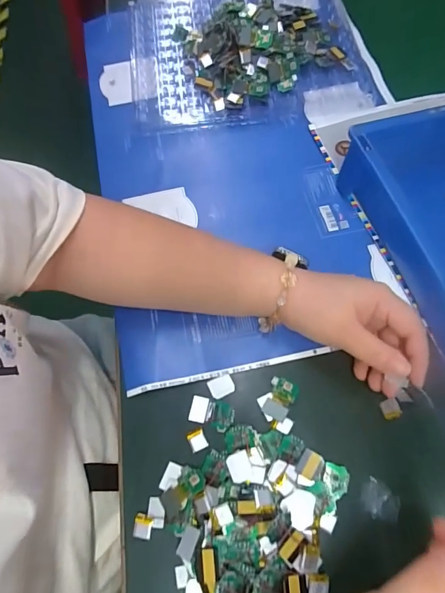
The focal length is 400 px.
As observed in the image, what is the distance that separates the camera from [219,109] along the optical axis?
1.604 ft

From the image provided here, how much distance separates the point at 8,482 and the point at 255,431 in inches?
7.39

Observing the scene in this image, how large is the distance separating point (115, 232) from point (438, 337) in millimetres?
305

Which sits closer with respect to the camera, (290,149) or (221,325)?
(221,325)

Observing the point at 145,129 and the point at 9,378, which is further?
the point at 145,129

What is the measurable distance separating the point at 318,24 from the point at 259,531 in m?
0.60

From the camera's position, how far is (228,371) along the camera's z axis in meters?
0.37

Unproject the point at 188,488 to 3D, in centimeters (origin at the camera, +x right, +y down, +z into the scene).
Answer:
(-2.7, 15.4, 32.2)

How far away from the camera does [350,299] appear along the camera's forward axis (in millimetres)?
318

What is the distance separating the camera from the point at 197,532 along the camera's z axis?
1.019 feet

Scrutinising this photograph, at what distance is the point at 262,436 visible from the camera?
34.1cm

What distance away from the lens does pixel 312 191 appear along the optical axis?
17.37 inches

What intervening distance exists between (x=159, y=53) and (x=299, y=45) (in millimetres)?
183

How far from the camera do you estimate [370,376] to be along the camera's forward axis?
33.7cm

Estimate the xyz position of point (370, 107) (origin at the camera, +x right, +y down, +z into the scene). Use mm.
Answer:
(183, -232, 494)

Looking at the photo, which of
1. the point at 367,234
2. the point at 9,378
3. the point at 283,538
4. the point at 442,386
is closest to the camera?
the point at 9,378

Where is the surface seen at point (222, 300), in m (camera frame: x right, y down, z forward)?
(0.000, 0.003, 0.353)

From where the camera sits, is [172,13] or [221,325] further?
[172,13]

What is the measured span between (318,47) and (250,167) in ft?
0.68

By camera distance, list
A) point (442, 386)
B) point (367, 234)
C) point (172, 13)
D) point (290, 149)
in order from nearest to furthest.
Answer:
point (442, 386)
point (367, 234)
point (290, 149)
point (172, 13)

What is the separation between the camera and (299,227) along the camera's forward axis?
42.8 cm

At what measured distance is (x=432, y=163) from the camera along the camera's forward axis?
1.350 ft

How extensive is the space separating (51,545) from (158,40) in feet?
1.92
